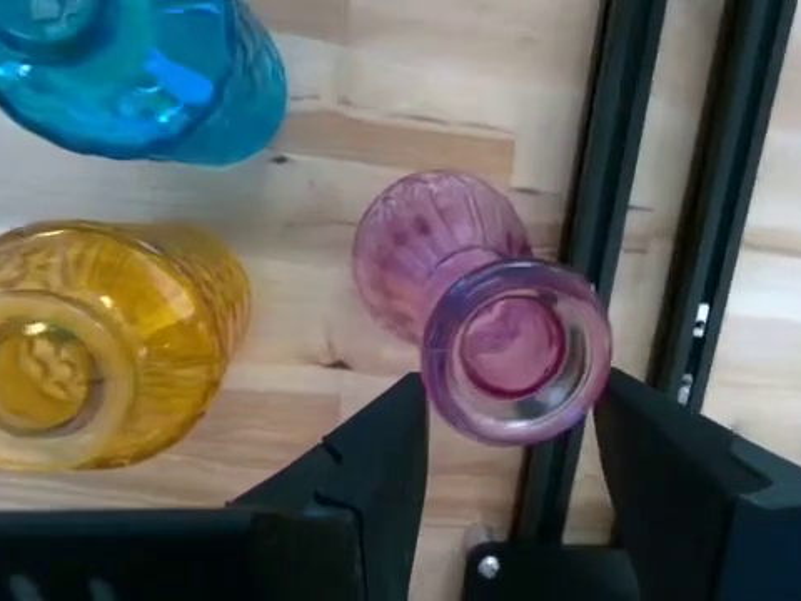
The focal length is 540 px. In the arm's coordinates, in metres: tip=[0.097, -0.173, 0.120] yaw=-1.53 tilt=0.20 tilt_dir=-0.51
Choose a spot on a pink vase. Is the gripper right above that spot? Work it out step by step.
Pink vase: pixel (484, 318)
Going straight down, the gripper lands at: (513, 393)
Gap right in the picture ≈ -0.007 m
Gap up in the picture ≈ 0.017 m
Picture right, in the arm's axes = (cos(yaw), sin(yaw)) = (cos(-1.53), sin(-1.53)) = (0.041, -0.999)
Picture up, in the arm's axes = (-sin(yaw), cos(yaw)) = (0.999, 0.041)
Move = gap right × picture right + gap up × picture up = -0.007 × (0.041, -0.999) + 0.017 × (0.999, 0.041) = (0.017, 0.008) m
New position = tip + move = (0.097, -0.173) + (0.017, 0.008) = (0.114, -0.165) m
Distance to move = √(0.017² + 0.008²) = 0.019 m
Lined up (within 0.02 m)? 0.019 < 0.02, so yes
